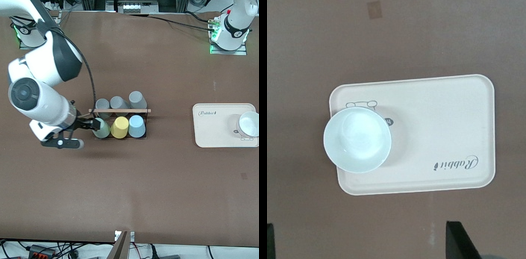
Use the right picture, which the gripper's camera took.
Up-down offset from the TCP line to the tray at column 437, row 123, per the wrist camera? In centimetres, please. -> Up by 1.8cm.
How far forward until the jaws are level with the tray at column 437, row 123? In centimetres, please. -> 38.8cm.
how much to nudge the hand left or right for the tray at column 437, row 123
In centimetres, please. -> Right by 11.9cm.
